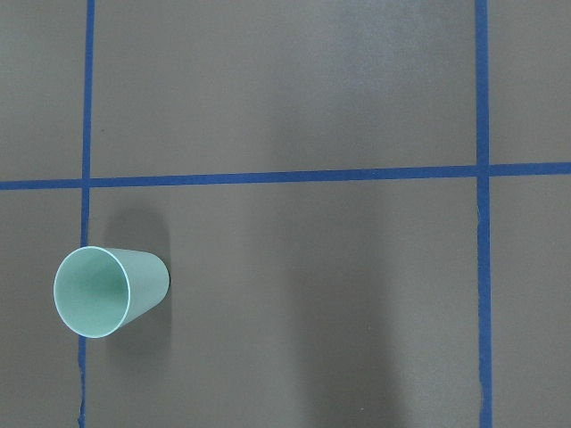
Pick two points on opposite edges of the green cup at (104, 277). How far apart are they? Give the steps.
Real size ~ 7.5 cm
Edges: (85, 247), (130, 320)
Size in the image = sqrt((130 - 85)**2 + (320 - 247)**2) = 86 px
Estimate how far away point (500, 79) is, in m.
0.359
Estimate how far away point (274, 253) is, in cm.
40.3
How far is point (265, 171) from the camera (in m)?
0.407
